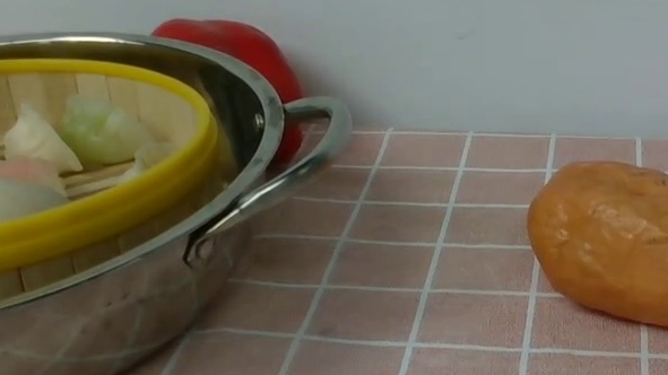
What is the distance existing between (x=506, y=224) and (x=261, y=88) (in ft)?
0.420

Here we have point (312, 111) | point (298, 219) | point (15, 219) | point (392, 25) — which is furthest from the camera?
point (392, 25)

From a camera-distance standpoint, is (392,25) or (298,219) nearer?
(298,219)

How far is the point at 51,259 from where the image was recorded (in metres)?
0.340

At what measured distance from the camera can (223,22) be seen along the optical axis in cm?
53.2

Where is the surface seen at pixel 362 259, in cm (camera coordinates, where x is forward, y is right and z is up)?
(44.6, 1.2, -3.1)

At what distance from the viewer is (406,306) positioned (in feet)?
1.348

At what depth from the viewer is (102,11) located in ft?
1.864

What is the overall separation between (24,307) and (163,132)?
15.2 centimetres

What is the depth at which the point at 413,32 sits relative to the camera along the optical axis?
0.533 metres

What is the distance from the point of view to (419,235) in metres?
0.459

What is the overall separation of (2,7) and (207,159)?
0.251m

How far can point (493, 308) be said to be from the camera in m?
0.404

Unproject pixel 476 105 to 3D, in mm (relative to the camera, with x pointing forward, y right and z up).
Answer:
(549, 77, 44)

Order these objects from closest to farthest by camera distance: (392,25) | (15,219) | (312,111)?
(15,219)
(312,111)
(392,25)

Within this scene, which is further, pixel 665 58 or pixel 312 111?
pixel 665 58

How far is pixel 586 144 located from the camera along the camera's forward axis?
532 mm

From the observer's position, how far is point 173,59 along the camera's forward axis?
468mm

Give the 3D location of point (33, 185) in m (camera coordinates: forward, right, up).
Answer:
(0.381, -0.107, 0.000)

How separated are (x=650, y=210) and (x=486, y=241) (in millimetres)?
100

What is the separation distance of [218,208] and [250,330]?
7.6 centimetres
